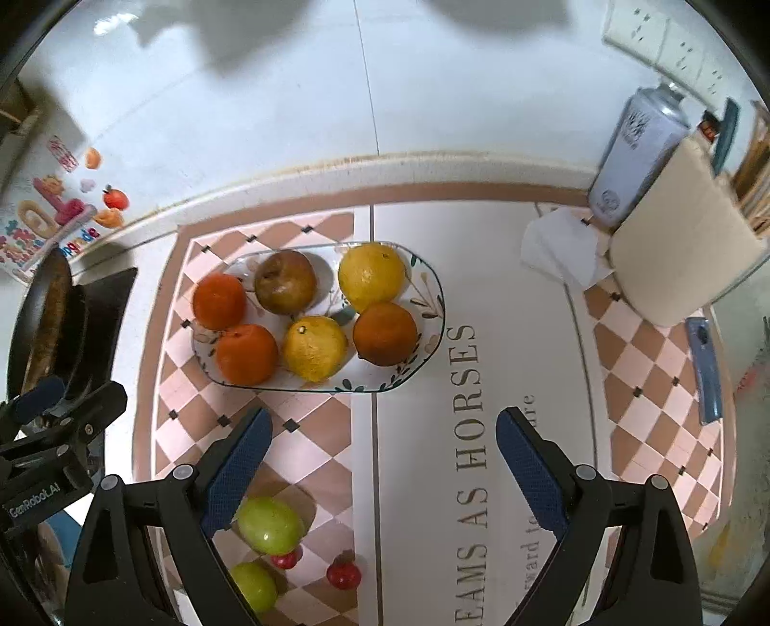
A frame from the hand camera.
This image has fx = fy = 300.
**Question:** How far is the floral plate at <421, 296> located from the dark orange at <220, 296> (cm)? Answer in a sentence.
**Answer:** In the real scene, the floral plate at <421, 296> and the dark orange at <220, 296> are separated by 20.6 cm, point to point.

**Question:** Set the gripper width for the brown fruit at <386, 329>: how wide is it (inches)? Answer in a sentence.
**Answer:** The estimated width of the brown fruit at <386, 329> is 2.0 in.

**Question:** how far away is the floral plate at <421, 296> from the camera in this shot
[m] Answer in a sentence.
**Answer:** From where the picture was taken, the floral plate at <421, 296> is about 0.294 m away.

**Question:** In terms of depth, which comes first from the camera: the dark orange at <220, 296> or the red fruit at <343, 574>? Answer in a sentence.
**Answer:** In the comparison between the dark orange at <220, 296> and the red fruit at <343, 574>, the closer to the camera is the red fruit.

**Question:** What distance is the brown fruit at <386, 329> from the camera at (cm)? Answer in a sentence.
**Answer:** The z-distance from the camera to the brown fruit at <386, 329> is 23.8 cm.

